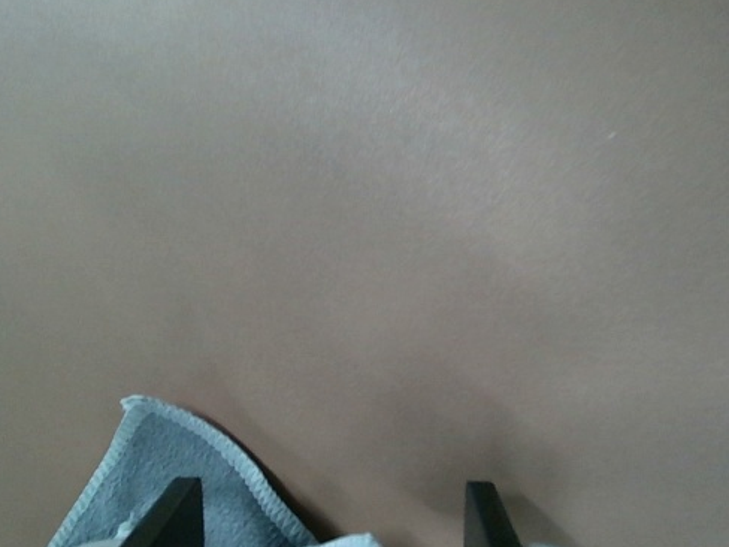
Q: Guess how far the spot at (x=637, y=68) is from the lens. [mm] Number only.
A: 151
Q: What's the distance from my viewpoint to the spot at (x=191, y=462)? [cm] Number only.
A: 19.0
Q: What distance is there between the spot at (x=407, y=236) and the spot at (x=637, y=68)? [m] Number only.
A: 0.075
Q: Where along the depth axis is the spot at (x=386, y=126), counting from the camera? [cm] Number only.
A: 17.5
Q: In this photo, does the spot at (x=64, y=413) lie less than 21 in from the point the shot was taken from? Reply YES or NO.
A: YES
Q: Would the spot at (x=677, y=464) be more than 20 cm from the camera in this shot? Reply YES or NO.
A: NO
